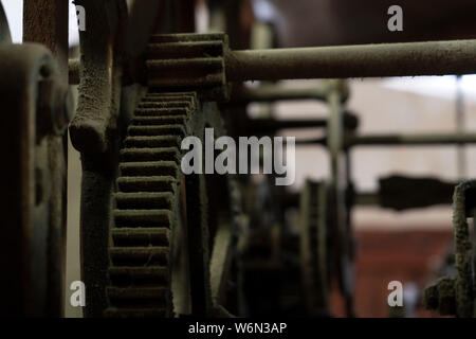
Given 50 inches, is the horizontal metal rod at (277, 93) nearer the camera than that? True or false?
true
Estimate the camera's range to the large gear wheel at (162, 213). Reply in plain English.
The camera sees the large gear wheel at (162, 213) at a depth of 53.4 centimetres.
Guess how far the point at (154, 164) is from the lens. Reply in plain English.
The range from the camera to the point at (154, 164) is 54.6 centimetres.
